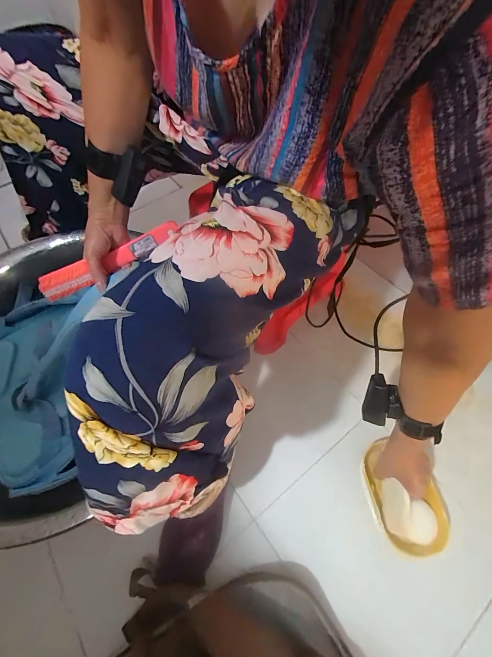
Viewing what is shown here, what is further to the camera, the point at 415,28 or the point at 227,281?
the point at 227,281

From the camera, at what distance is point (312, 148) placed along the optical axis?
217 mm

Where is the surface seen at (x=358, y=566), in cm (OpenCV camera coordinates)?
(18.0, 38.2, 45.9)

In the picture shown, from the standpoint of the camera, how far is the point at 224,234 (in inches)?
7.66

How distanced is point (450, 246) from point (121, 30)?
0.40 meters

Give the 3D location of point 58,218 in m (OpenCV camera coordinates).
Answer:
(-0.400, -0.234, 0.611)

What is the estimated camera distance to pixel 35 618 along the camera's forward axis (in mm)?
531

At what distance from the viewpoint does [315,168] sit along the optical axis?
238mm

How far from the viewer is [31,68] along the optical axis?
414mm

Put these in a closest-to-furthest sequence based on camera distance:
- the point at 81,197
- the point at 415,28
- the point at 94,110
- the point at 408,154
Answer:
1. the point at 415,28
2. the point at 408,154
3. the point at 94,110
4. the point at 81,197

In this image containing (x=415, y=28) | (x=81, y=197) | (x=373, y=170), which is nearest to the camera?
(x=415, y=28)

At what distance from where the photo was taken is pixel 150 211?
89.1 centimetres

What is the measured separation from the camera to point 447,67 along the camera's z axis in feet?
0.36

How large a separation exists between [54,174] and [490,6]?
2.143 feet

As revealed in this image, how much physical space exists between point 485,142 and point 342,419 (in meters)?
0.52

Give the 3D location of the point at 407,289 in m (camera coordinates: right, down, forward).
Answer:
(0.393, -0.094, 0.695)

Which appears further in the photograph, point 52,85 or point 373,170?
point 52,85

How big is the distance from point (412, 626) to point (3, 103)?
101.2cm

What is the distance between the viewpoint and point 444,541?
0.45 meters

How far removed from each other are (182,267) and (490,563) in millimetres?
670

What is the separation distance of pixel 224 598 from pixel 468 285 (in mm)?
526

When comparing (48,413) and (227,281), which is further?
(48,413)

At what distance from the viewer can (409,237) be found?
7.26 inches
